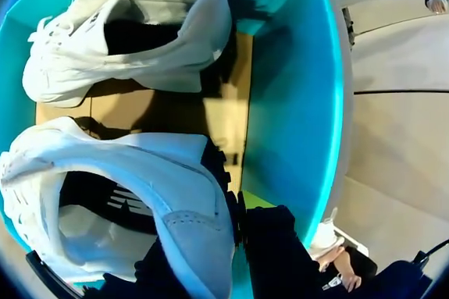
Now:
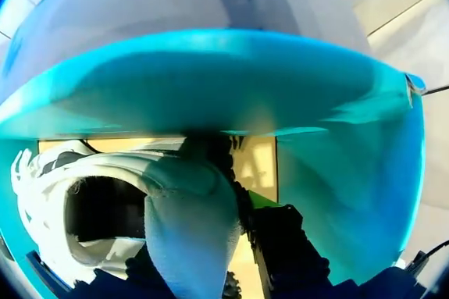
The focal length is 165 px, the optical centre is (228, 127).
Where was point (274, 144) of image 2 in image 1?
[251, 40]
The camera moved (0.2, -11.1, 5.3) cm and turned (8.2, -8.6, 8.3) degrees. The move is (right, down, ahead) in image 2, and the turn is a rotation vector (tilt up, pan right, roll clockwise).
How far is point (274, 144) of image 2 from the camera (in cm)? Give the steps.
Same point in image 1: (251, 40)
Lens distortion: too large to triangulate
Estimated depth ≈ 15.7 cm
